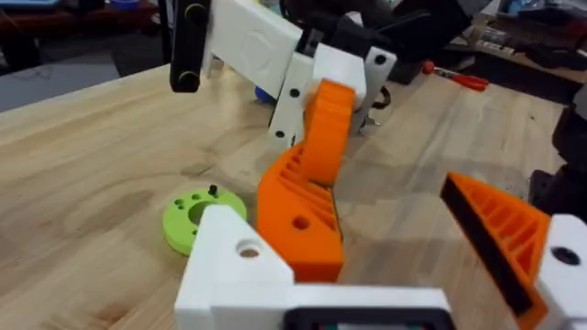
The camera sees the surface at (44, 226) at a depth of 343 mm.
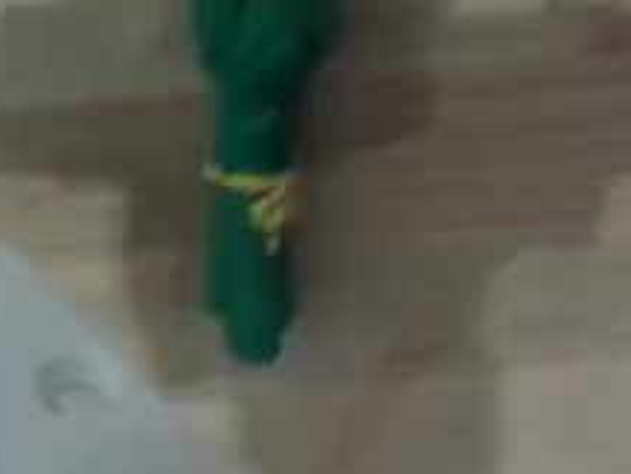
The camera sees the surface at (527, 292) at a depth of 310 mm.
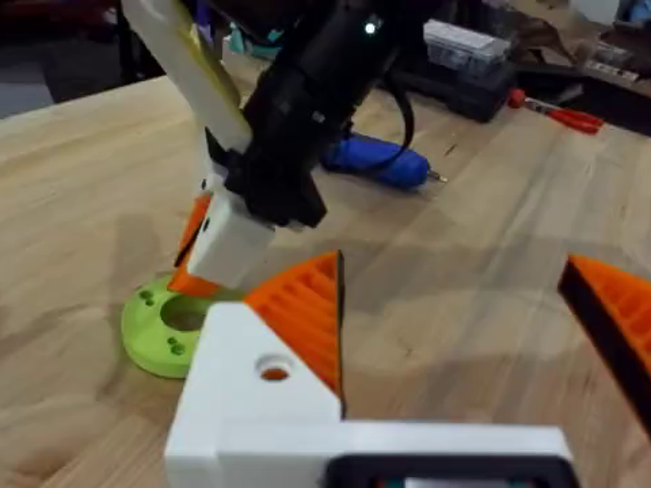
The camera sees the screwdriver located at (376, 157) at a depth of 555 mm.
